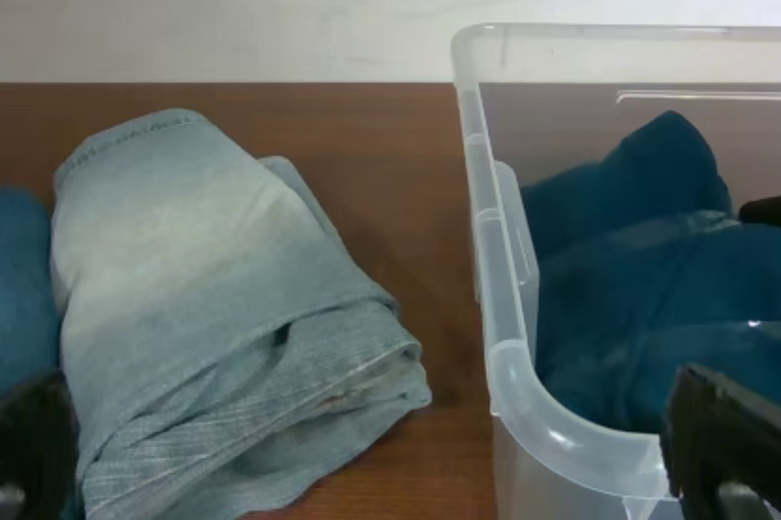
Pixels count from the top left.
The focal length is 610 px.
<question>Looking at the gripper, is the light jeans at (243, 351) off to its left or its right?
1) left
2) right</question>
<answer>1) left</answer>
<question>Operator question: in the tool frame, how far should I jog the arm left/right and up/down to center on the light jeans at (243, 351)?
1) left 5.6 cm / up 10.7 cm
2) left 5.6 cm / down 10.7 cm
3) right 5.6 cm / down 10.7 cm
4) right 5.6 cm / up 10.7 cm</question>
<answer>2) left 5.6 cm / down 10.7 cm</answer>
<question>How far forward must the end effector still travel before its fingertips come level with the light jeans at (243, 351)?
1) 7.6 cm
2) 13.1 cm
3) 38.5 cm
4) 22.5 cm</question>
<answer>2) 13.1 cm</answer>
